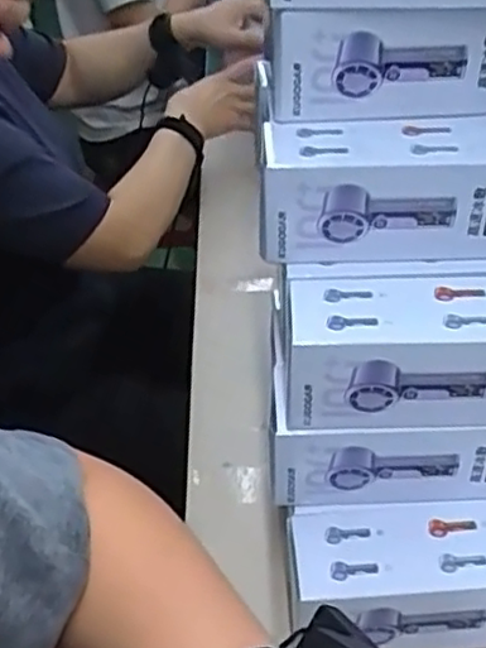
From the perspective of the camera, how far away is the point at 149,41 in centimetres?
115.5

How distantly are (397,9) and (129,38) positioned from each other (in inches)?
28.51

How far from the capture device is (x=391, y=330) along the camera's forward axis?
484 millimetres

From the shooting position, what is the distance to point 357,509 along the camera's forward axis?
1.802ft

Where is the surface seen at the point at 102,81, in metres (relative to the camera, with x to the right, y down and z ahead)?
(-0.211, -0.366, 1.254)

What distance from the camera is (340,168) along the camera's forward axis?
1.683 feet

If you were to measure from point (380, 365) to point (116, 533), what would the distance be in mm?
220

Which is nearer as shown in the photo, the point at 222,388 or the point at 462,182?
the point at 462,182

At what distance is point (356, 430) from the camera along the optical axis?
0.517 metres

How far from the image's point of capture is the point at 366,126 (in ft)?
1.785

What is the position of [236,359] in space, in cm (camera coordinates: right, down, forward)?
(-0.7, 4.2, 93.2)

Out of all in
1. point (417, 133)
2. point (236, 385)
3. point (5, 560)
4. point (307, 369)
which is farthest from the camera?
point (236, 385)

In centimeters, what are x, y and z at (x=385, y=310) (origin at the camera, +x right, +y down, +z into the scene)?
(9.0, -0.8, 50.3)

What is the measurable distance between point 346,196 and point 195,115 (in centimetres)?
67.0

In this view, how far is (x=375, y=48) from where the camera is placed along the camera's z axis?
52.6cm

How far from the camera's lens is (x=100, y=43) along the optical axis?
1189 mm

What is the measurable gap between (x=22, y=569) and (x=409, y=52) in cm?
40.2

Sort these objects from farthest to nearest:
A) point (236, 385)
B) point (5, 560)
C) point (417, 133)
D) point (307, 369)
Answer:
point (236, 385)
point (417, 133)
point (307, 369)
point (5, 560)

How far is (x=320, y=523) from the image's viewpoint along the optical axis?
54.2 centimetres

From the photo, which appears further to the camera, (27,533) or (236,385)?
(236,385)

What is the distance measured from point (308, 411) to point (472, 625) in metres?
0.184

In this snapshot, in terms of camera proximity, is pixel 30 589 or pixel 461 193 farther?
pixel 461 193

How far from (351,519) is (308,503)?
3.2 centimetres
